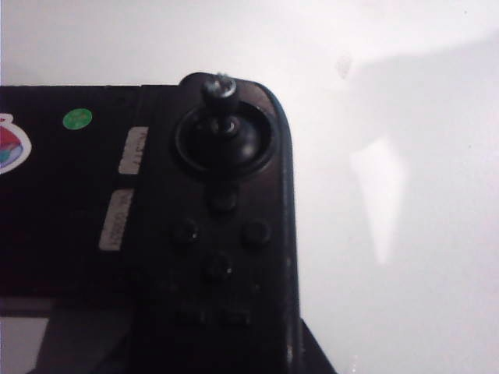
Prompt: Would you say the remote control near (148, 192) sits to the left of the claw? Return a boolean.
Response: true

Prompt: is the gripper on target to within 1.8 in relative to the pinkish sticker near (14, 140)? Return a boolean.
Response: false

Prompt: which way vertically in the image should the gripper go to move toward the remote control near (148, 192), down or up?
Response: up

